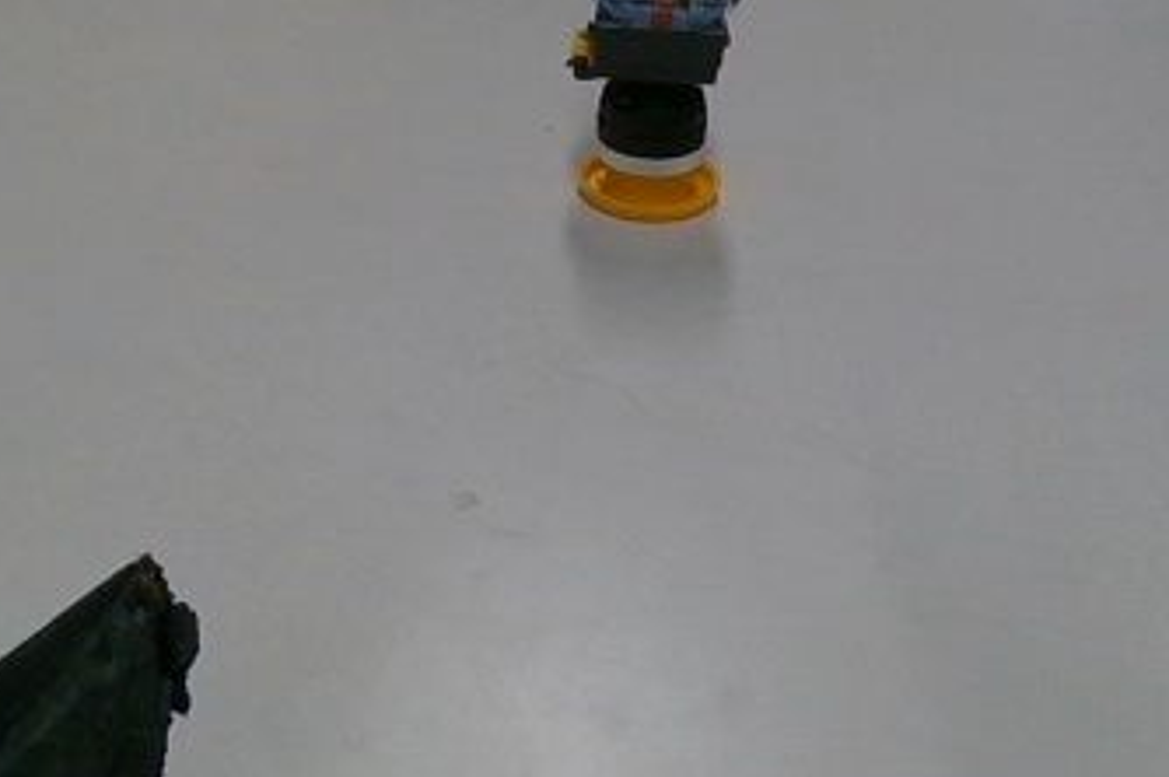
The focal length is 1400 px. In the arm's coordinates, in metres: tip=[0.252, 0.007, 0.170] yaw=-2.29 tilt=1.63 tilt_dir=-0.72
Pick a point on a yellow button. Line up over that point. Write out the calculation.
Yellow button: at (652, 92)
Spot straight below the gripper: below the image
Offset right in the image ≈ 0.003 m
Offset up in the image ≈ 0.275 m
Image right, in the arm's axes = (cos(yaw), sin(yaw)) = (cos(-2.29), sin(-2.29)) = (-0.659, -0.752)
Image up, in the arm's axes = (-sin(yaw), cos(yaw)) = (0.752, -0.659)
Move = offset right × image right + offset up × image up = 0.003 × (-0.659, -0.752) + 0.275 × (0.752, -0.659) = (0.205, -0.183) m
Goal = tip + move = (0.252, 0.007) + (0.205, -0.183) = (0.457, -0.176) m
Length of the move = √(0.205² + (-0.183)²) = 0.275 m
Already lined up (within 0.02 m)? 0.275 ≥ 0.02, so no
